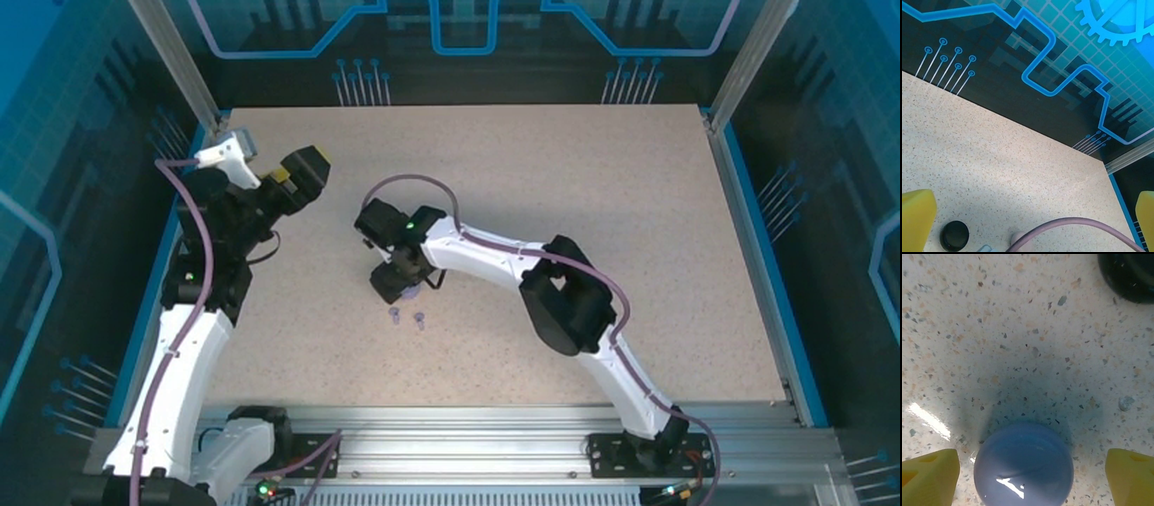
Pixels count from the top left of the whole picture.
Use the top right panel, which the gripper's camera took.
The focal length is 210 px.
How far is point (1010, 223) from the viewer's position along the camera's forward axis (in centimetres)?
45.4

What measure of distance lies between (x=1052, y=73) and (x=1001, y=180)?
318mm

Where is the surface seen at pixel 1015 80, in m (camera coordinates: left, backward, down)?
(0.036, -0.572, -0.127)

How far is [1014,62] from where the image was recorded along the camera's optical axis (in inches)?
20.95

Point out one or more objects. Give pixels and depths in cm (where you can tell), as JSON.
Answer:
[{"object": "dark wall", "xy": [1038, 79], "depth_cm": 57.8}, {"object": "purple cable", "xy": [1074, 221]}]

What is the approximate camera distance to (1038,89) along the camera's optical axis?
0.60 m

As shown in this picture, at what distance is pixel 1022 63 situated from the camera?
0.54 meters

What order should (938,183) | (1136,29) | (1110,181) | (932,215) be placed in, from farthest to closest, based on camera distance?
1. (1110,181)
2. (1136,29)
3. (938,183)
4. (932,215)

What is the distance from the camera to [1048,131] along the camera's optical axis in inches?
29.70

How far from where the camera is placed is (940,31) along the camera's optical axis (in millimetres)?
453

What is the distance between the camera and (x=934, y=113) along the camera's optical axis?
1.615ft

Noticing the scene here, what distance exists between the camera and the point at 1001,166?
53.4cm

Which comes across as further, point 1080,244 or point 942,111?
point 1080,244

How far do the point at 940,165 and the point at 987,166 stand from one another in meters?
0.12

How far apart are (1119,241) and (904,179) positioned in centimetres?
68.0

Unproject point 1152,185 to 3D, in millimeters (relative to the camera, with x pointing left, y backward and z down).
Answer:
(-512, -825, 248)

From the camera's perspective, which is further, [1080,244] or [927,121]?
[1080,244]

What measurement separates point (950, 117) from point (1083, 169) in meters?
0.54
